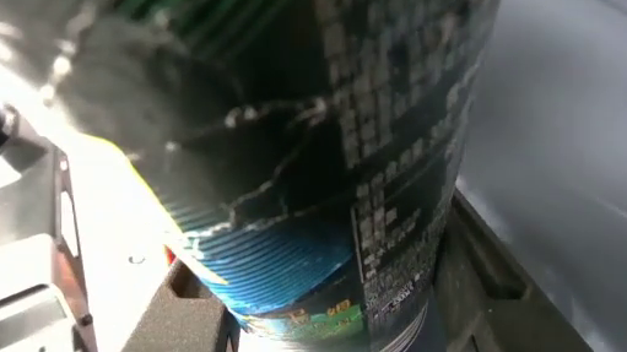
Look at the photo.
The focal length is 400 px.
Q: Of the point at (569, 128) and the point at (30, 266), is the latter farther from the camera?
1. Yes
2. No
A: 1
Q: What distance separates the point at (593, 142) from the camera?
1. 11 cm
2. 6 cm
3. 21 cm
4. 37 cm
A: 3
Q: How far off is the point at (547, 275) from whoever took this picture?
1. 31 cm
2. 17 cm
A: 2
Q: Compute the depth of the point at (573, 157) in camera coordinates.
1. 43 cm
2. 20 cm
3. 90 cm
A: 2
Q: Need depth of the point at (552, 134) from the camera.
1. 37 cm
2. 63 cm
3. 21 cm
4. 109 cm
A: 3
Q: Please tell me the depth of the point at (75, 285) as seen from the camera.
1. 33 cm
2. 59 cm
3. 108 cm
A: 1
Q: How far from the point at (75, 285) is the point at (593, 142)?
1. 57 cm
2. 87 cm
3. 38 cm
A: 3
